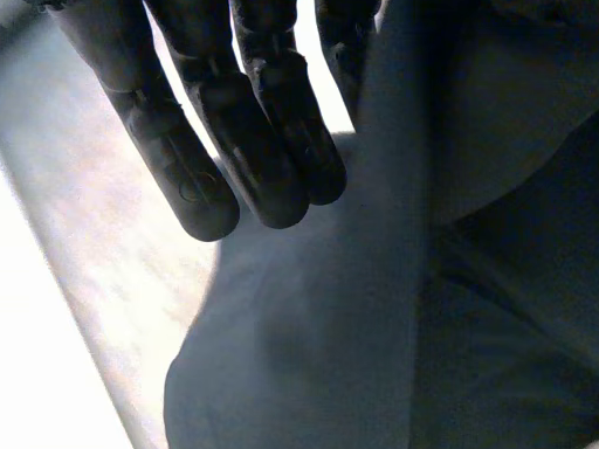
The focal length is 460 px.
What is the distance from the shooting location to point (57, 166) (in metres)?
0.98

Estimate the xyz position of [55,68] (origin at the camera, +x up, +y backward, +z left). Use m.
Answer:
(0.371, -1.128, 0.577)

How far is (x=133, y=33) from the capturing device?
0.11 metres

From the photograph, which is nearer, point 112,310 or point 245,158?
point 245,158

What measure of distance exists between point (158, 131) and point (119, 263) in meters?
0.76

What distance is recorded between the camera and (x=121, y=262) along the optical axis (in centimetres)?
82.3

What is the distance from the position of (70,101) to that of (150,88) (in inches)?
42.08

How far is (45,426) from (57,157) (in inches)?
22.24

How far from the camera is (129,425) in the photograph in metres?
0.69

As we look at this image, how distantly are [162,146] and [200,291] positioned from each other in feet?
2.08

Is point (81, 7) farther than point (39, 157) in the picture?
No

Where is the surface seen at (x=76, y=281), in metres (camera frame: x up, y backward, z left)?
(-0.102, -0.845, 0.398)

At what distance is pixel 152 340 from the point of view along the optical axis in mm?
735

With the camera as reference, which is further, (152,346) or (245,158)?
(152,346)

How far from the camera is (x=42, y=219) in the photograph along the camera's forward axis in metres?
0.94

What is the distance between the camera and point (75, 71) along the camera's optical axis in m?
1.09

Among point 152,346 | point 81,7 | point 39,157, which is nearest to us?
point 81,7

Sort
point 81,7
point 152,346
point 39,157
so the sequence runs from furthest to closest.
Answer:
point 39,157 > point 152,346 > point 81,7

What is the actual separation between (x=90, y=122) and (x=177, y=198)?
0.99 meters

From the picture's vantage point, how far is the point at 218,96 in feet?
0.43

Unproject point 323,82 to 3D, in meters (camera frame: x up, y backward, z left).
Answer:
(0.251, -0.812, -0.043)

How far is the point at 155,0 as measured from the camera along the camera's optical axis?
4.63 inches

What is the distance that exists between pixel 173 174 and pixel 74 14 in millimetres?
41
